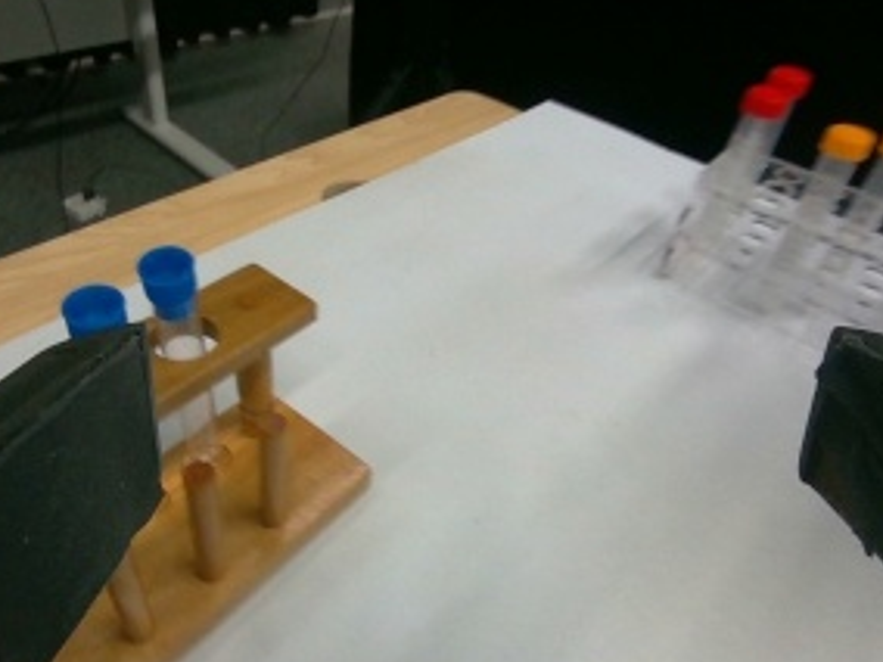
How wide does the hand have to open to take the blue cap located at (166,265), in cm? 1.4 centimeters.
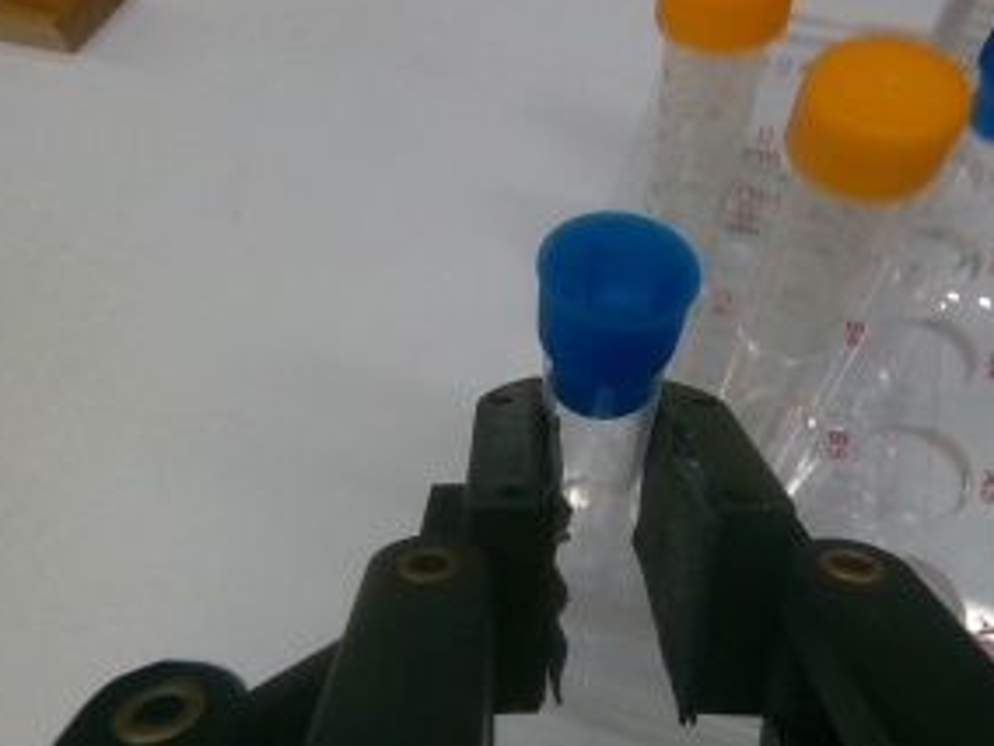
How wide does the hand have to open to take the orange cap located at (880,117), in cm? 2.0 centimeters.
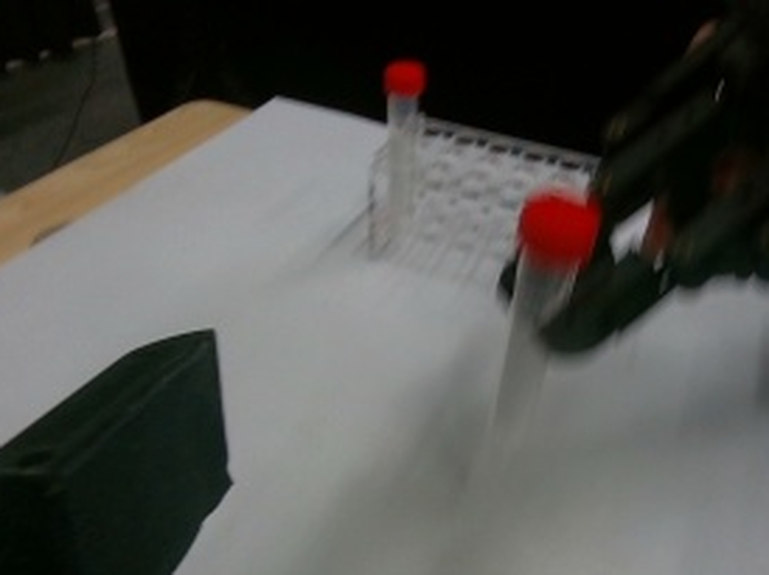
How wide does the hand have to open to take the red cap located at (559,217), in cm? 2.0 centimeters.
